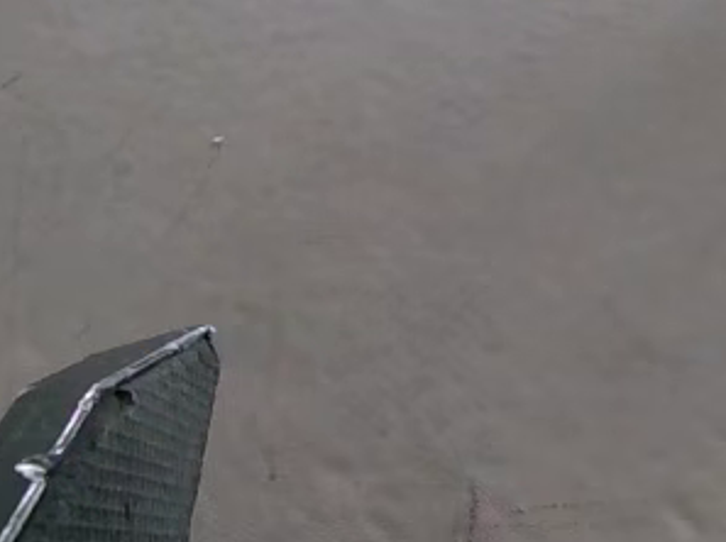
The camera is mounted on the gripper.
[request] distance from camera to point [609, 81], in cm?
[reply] 20.3 cm
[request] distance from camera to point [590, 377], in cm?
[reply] 16.1 cm
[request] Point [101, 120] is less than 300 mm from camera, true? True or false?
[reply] true
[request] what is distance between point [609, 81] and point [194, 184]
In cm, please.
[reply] 8.9 cm
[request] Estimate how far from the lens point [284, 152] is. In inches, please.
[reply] 7.5 in
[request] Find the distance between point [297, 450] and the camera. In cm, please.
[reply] 15.4 cm
